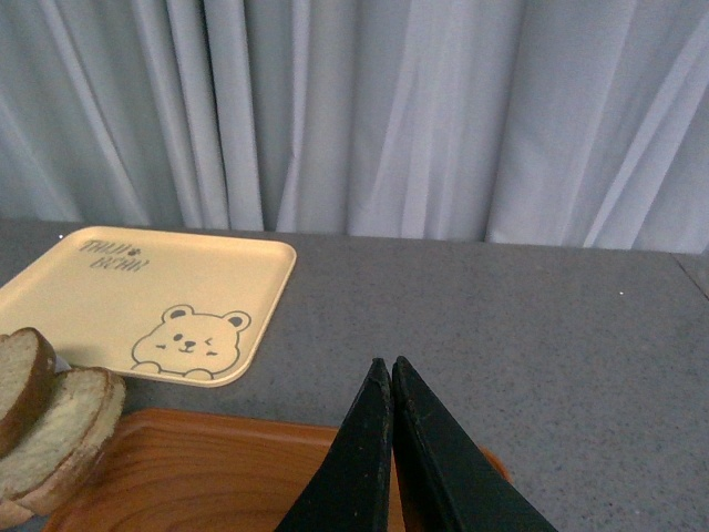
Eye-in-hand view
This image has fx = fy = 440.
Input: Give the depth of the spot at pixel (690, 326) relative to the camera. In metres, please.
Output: Estimated at 0.451 metres.
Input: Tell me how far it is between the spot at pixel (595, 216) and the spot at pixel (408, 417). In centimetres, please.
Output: My estimate is 53.6 centimetres.
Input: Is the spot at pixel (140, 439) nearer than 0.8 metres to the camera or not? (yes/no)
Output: yes
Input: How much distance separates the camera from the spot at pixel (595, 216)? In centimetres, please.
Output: The depth is 52.7 centimetres.
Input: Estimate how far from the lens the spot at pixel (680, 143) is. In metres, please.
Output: 0.465 metres, roughly.
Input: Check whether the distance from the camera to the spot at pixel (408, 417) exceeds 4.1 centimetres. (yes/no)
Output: yes
